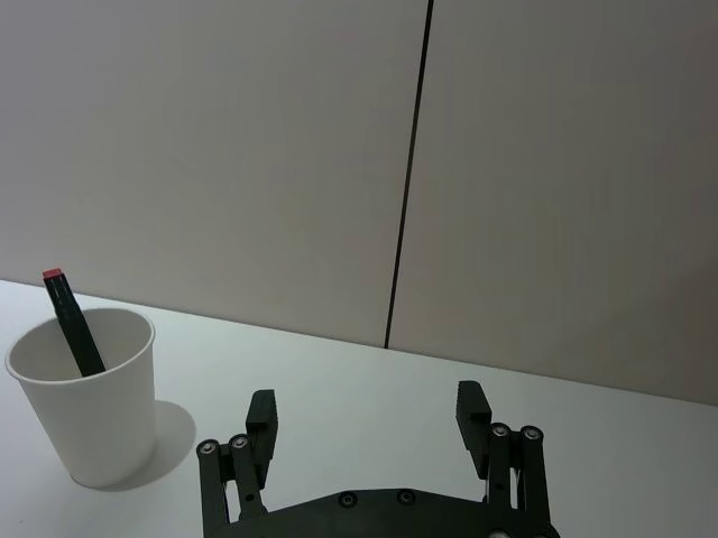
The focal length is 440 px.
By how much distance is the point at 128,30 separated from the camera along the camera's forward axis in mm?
458

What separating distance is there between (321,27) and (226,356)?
1.227 ft

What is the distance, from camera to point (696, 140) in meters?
0.41

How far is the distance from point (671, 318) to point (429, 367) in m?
0.28

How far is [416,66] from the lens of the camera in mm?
427

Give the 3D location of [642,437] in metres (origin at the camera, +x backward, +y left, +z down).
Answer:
(-0.471, -0.303, 0.182)

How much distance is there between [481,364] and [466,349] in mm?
30

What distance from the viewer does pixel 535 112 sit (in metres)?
0.43

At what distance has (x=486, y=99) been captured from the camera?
16.89 inches

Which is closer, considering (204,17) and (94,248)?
(204,17)

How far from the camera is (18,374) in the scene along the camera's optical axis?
300 mm

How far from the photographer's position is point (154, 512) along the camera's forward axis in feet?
1.12

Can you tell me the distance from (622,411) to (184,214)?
567 millimetres

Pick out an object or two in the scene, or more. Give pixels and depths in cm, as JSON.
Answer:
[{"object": "pen holder", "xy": [84, 392], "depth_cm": 31.1}]

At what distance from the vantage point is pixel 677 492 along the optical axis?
41.7cm

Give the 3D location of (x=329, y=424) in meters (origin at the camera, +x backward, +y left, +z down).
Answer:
(-0.447, 0.032, 0.158)
